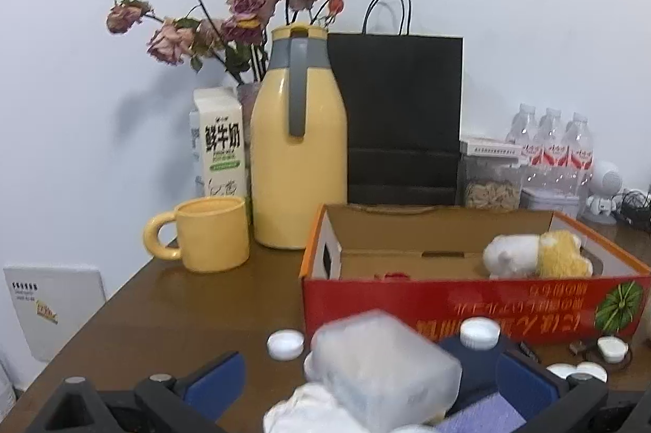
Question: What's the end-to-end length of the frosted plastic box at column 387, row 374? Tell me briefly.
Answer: Approximately 9.7 centimeters.

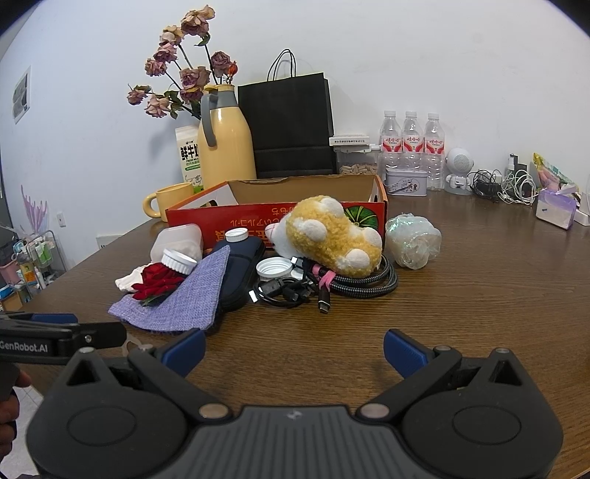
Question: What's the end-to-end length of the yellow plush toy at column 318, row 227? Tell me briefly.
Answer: Approximately 9.7 centimeters.

